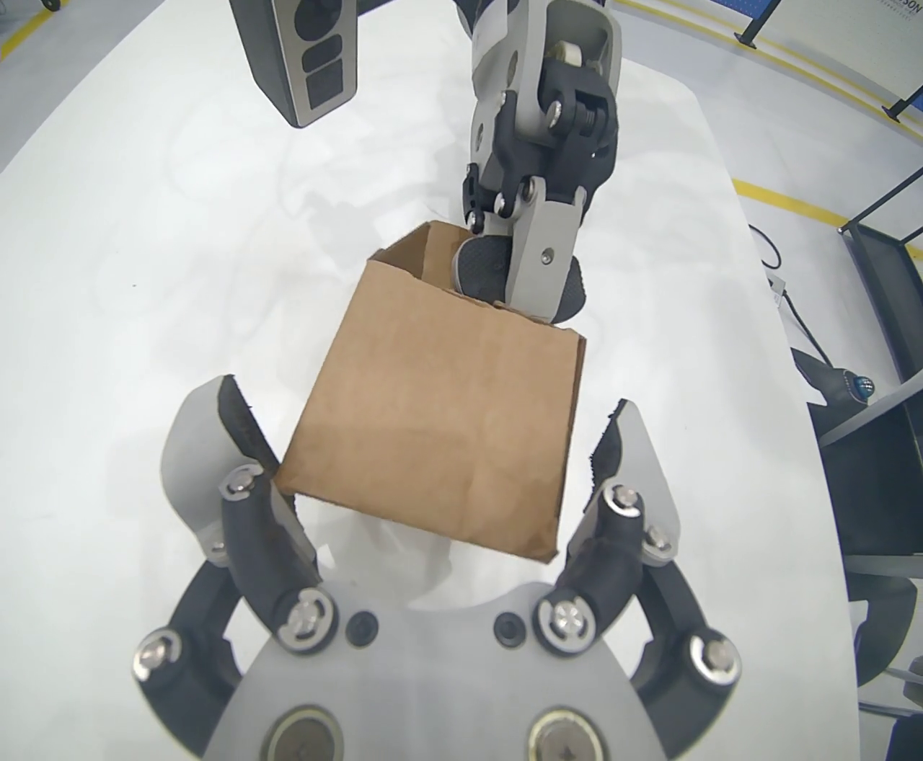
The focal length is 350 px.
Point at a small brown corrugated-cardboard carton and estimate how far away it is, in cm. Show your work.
Location: (437, 419)
Endpoints: (330, 348), (572, 415)
Apparent span = √((572 - 330)² + (415 - 348)²) = 251 px
Real span ≈ 8.3 cm
Depth = focal length · real span / apparent span = 350 · 8.3 / 251 = 11.6 cm
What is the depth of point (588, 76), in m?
0.11
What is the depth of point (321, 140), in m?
0.25
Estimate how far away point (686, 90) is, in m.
0.40
